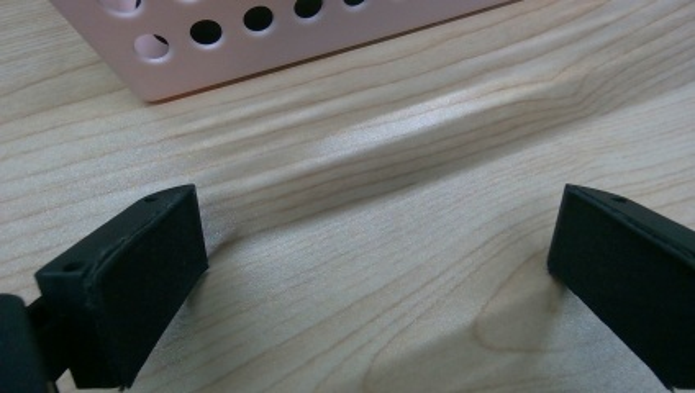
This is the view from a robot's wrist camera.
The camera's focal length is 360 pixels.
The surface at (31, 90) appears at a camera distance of 12.0 centimeters.
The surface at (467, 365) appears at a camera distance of 8.7 centimeters.
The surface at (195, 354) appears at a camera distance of 8.8 centimeters.
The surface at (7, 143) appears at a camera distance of 11.2 centimeters.
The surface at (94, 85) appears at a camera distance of 12.0 centimeters.
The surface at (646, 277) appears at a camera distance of 6.2 centimeters.
